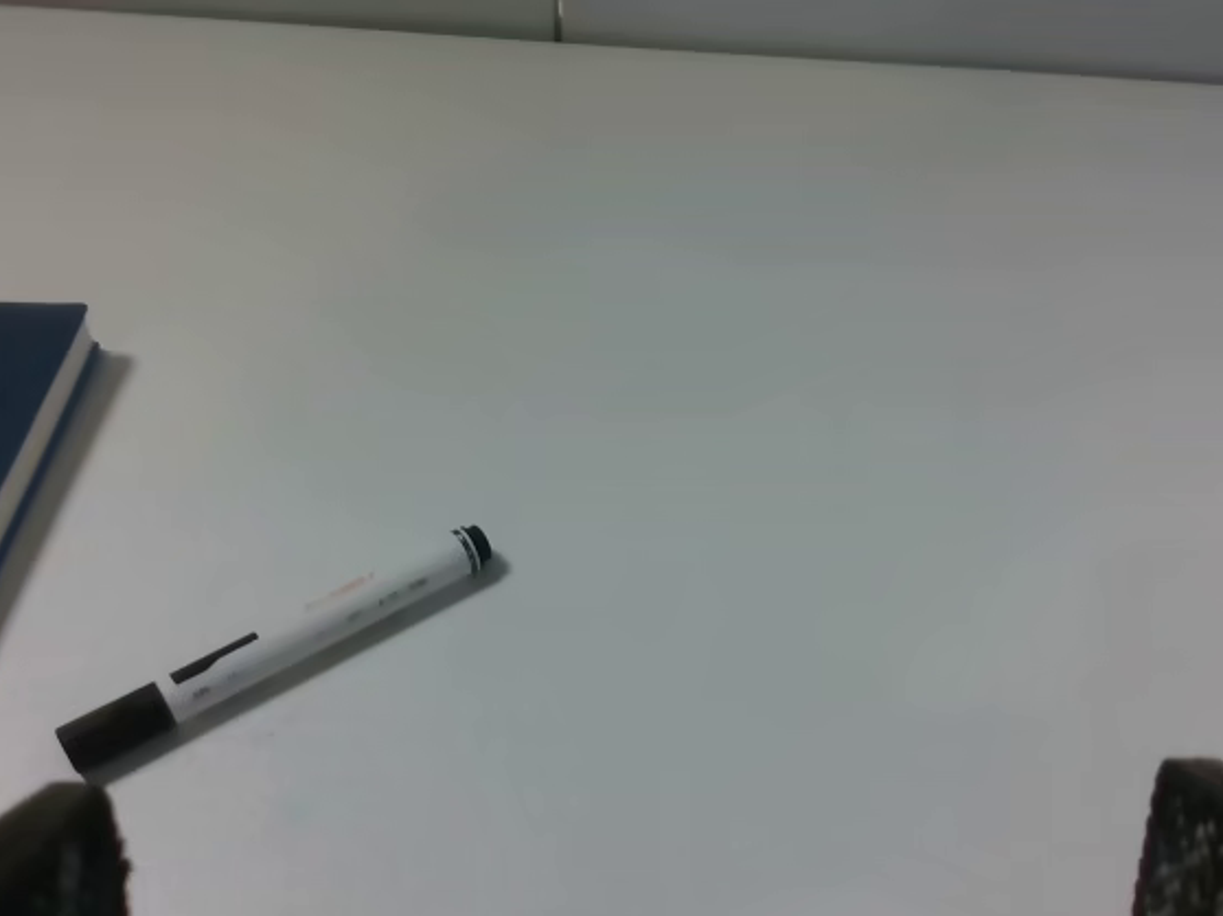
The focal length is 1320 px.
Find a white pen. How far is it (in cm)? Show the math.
Position in the image: (143, 713)
Edge pixels: (68, 753), (484, 542)
Size in the image = √((484 - 68)² + (753 - 542)²) = 466 px
Actual size ≈ 14.1 cm
Distance from the camera = focal length · actual size / size in the image = 1320 · 14.1 / 466 = 39.9 cm
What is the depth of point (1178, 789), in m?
0.114
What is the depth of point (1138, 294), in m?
0.538
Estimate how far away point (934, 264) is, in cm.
55.0
